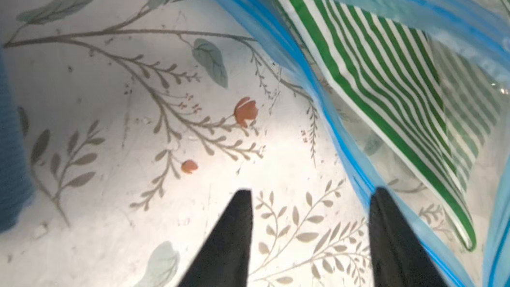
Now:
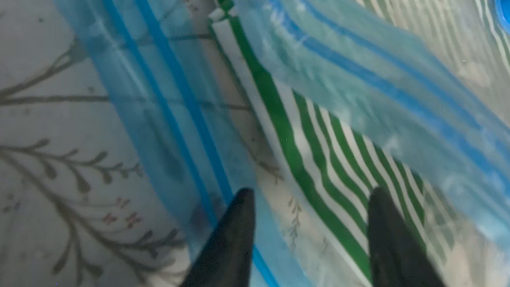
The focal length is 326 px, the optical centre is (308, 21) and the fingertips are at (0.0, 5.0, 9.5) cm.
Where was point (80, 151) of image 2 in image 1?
[161, 63]
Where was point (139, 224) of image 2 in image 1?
[200, 111]
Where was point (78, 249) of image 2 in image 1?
[166, 121]
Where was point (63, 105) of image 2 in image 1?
[148, 35]
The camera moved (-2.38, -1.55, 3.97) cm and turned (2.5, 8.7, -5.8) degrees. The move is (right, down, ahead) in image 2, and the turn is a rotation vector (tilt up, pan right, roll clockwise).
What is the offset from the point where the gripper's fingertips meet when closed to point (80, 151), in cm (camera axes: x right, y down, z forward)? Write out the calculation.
Match in image 1: (161, 63)
Lens distortion: small
With the camera's turn undone = (161, 63) rotated by (-2.5, -8.7, 5.8) degrees = (91, 63)
Shift in y = 63 - 151 = -88 px
Pixels from centre = 63 - 21 = 42 px
Depth = (focal length * move down - pixels from centre * move ahead) / shift = (326 * (-1.55) - 42 * 3.97) / (-88) = (-505.3 - 166.74) / (-88) = -672.04 / (-88) = 7.6 cm
Right of the camera ≈ -5.3 cm
Down from the camera ≈ 2.9 cm
Offset = (right, down, depth) - fingertips = (-5.3, 2.9, 7.6) - (0.0, 5.0, 9.5) = (-5.3, -2.1, -1.9) cm
If I closed now, would that point be between the fingertips? no
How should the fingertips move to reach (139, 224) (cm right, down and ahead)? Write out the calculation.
Match in image 1: (200, 111)
Lens distortion: small
With the camera's turn undone = (200, 111) rotated by (-2.5, -8.7, 5.8) degrees = (130, 118)
Shift in y = 118 - 224 = -106 px
Pixels from centre = 118 - 21 = 97 px
Depth = (focal length * move down - pixels from centre * move ahead) / shift = (326 * (-1.55) - 97 * 3.97) / (-106) = (-505.3 - 385.09) / (-106) = -890.39 / (-106) = 8.4 cm
Right of the camera ≈ -4.4 cm
Down from the camera ≈ 4.9 cm
Offset = (right, down, depth) - fingertips = (-4.4, 4.9, 8.4) - (0.0, 5.0, 9.5) = (-4.4, -0.1, -1.1) cm
If I closed now, would that point be between the fingertips? maybe
